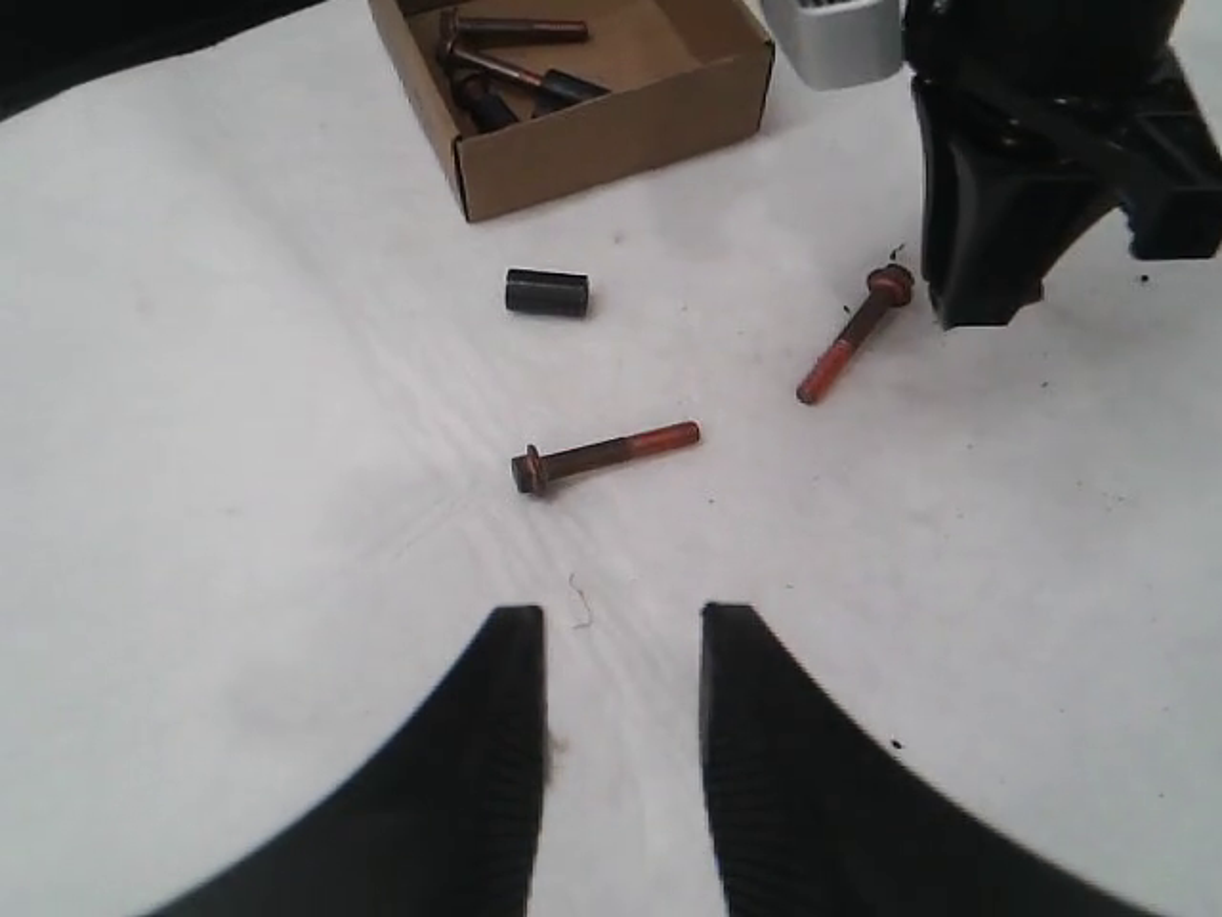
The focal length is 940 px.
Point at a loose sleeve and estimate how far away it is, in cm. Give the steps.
Position in the image: (548, 291)
Opposite edges: (504, 289), (588, 298)
Size in pixels = sqrt((588 - 504)^2 + (298 - 289)^2) = 84 px
True size: about 3.5 cm
Depth = focal length * true size / size in pixels = 940 * 3.5 / 84 = 39.2 cm
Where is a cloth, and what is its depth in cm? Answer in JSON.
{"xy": [231, 480], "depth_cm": 35.9}
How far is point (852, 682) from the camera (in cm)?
32.1
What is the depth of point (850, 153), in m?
0.450
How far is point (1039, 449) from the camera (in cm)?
36.9
